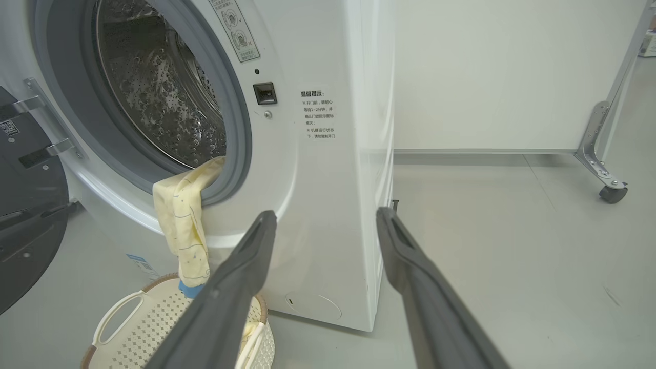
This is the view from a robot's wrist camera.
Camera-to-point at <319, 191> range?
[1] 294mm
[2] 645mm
[1] 294mm
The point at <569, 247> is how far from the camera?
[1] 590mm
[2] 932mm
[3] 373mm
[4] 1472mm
[1] 590mm
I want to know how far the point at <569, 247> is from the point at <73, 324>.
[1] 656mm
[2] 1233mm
[2] 1233mm
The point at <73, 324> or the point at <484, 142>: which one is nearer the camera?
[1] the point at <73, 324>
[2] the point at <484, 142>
[1] the point at <73, 324>
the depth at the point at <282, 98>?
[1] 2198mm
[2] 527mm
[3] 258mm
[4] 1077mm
[3] 258mm
